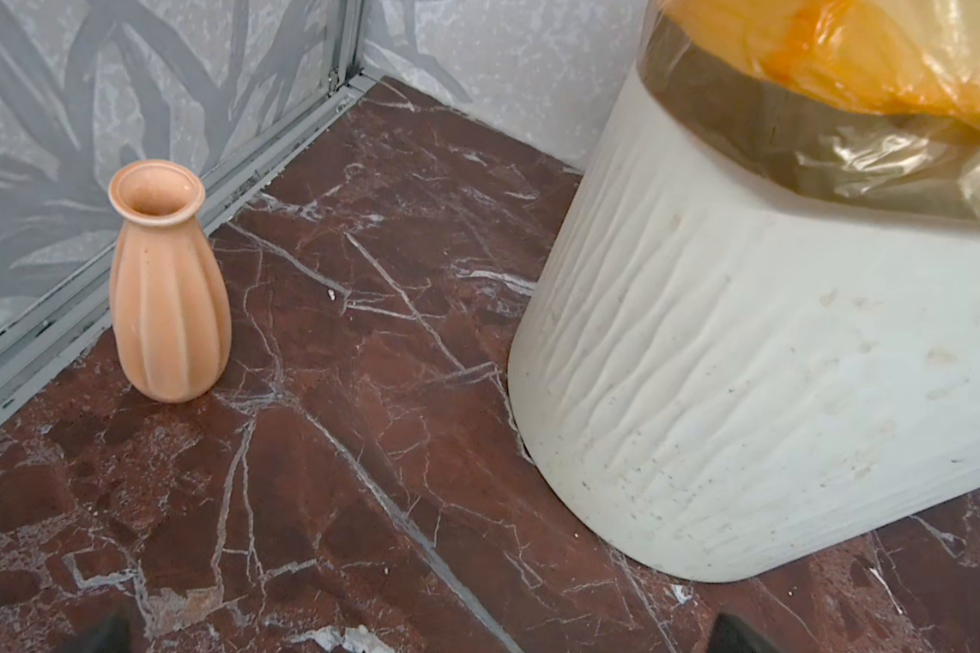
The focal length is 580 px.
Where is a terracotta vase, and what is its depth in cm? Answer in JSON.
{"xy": [170, 301], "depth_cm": 27.2}
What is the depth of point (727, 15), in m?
0.19
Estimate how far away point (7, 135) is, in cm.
33.3
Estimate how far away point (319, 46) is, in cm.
61.4
